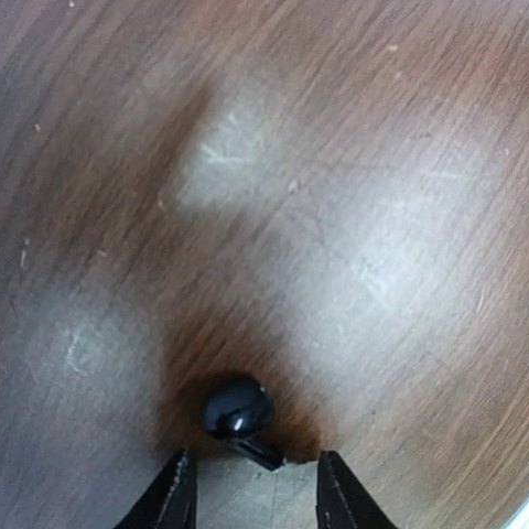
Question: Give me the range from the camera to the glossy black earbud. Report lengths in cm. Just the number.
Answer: 8.7

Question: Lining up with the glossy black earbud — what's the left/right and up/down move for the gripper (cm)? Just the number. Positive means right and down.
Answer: [-0.5, -2.0]

